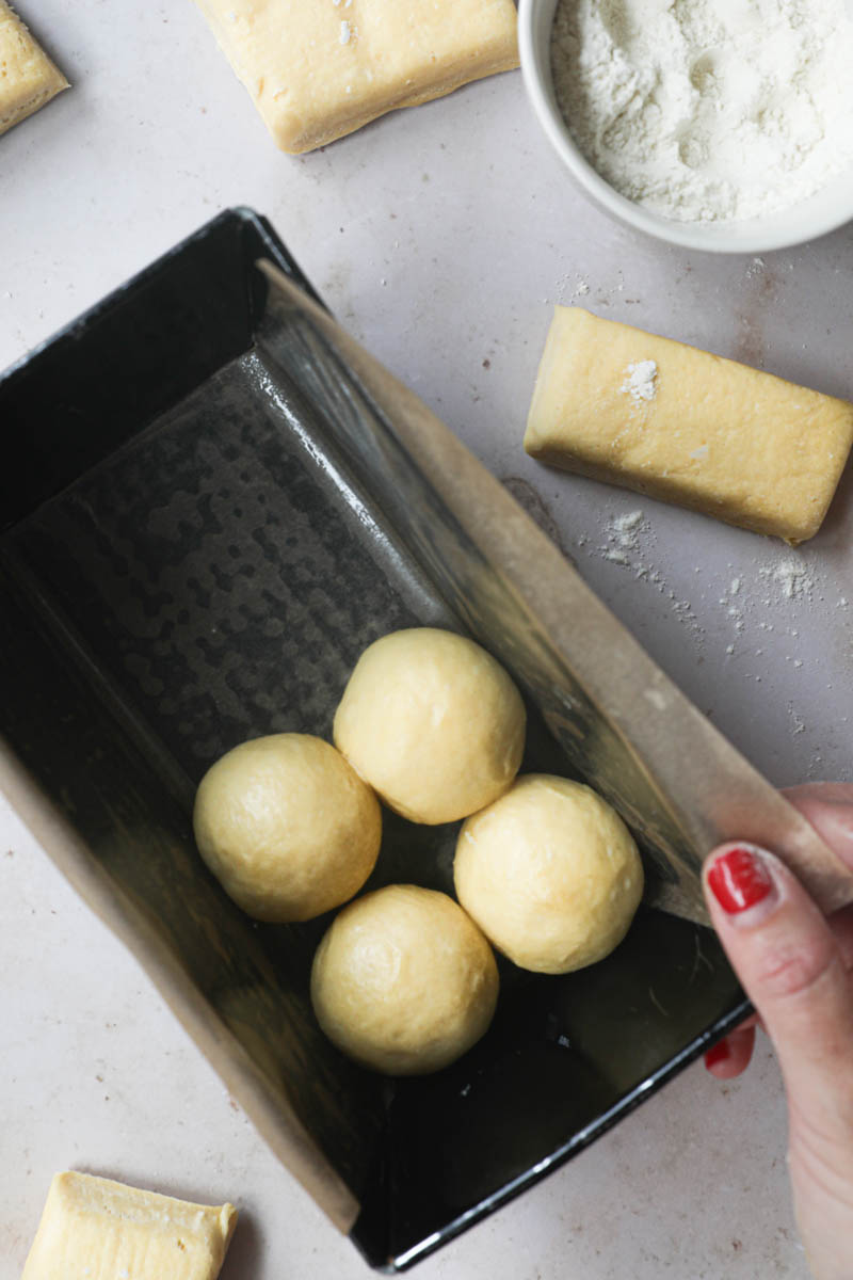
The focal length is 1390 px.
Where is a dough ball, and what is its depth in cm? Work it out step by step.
Pixel: (550, 873)
Opposite edges: (509, 792), (591, 962)
Size in pixels = √((591 - 509)² + (962 - 792)²) = 189 px
True size ≈ 5.0 cm
Distance from the camera = focal length × true size / size in pixels = 1390 × 5.0 / 189 = 36.8 cm
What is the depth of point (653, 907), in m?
0.386
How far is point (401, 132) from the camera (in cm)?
42.8
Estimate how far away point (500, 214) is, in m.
0.431
